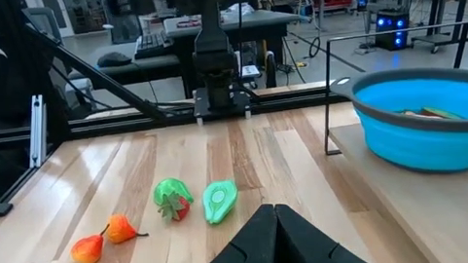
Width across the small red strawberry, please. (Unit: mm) I'd put it at 32 millimetres.
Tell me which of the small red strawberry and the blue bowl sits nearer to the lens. The blue bowl.
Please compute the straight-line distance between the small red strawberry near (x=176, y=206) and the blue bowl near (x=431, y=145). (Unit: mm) I get 302 millimetres.
